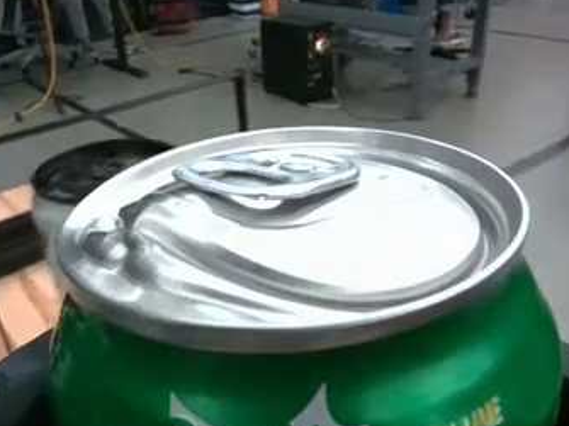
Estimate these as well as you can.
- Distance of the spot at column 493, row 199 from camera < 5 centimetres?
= No
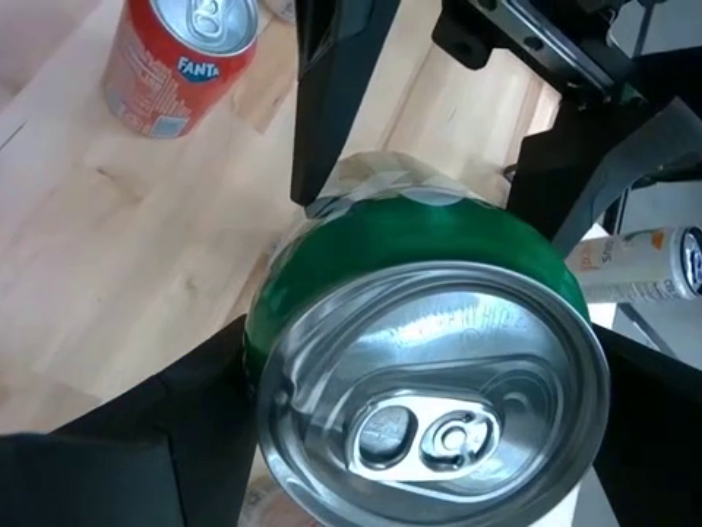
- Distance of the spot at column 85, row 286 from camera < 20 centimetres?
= No
